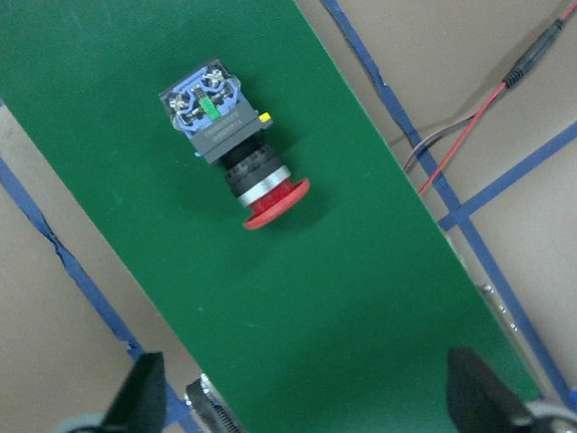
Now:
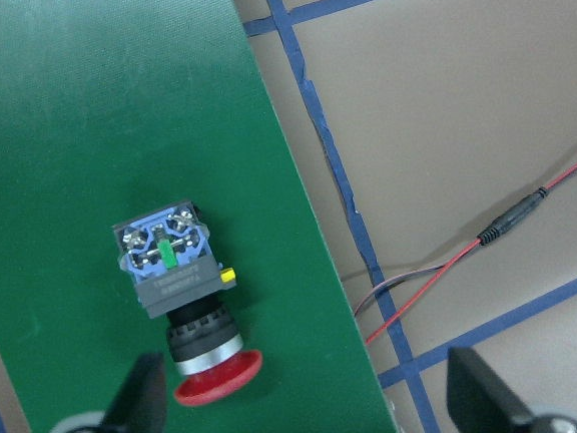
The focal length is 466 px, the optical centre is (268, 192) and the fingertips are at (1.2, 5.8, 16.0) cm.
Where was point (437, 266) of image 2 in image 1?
[468, 116]
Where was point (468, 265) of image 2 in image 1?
[498, 109]
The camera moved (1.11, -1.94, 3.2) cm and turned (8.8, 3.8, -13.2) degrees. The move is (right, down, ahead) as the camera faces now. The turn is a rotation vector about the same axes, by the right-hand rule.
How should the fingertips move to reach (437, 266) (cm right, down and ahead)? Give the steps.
Same point in image 1: (468, 116)
Lens distortion: small
With the camera's turn undone = (468, 116) rotated by (-8.8, -3.8, 13.2) degrees = (435, 231)
Disparity in y = 231 - 266 = -35 px
Pixels from centre = 231 - 192 = 39 px
Depth = (focal length × move down - pixels from centre × move ahead) / disparity = (466 × (-1.94) - 39 × 3.2) / (-35) = (-904.04 - 124.8) / (-35) = -1028.84 / (-35) = 29.4 cm
Right of the camera = (x - centre x) × depth / focal length = (437 - 268) × 29.4 / 466 = 10.7 cm
Down from the camera = (y - centre y) × depth / focal length = (266 - 192) × 29.4 / 466 = 4.7 cm
Offset = (right, down, depth) - fingertips = (10.7, 4.7, 29.4) - (1.2, 5.8, 16.0) = (9.5, -1.1, 13.4) cm
Between the fingers? no
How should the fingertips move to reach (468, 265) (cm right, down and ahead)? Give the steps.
Same point in image 1: (498, 109)
Lens distortion: small
With the camera's turn undone = (498, 109) rotated by (-8.8, -3.8, 13.2) degrees = (464, 231)
Disparity in y = 231 - 265 = -34 px
Pixels from centre = 231 - 192 = 39 px
Depth = (focal length × move down - pixels from centre × move ahead) / disparity = (466 × (-1.94) - 39 × 3.2) / (-34) = (-904.04 - 124.8) / (-34) = -1028.84 / (-34) = 30.3 cm
Right of the camera = (x - centre x) × depth / focal length = (468 - 268) × 30.3 / 466 = 13.0 cm
Down from the camera = (y - centre y) × depth / focal length = (265 - 192) × 30.3 / 466 = 4.7 cm
Offset = (right, down, depth) - fingertips = (13.0, 4.7, 30.3) - (1.2, 5.8, 16.0) = (11.8, -1.1, 14.3) cm
Between the fingers? no
